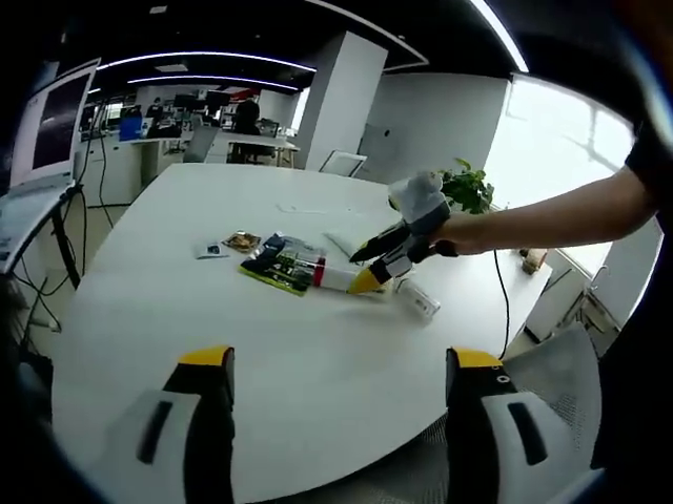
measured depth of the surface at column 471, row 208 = 0.93 m
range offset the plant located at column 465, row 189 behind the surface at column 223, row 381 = 0.86 m
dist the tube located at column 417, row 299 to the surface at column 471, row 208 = 0.80 m
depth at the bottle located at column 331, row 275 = 0.35 m
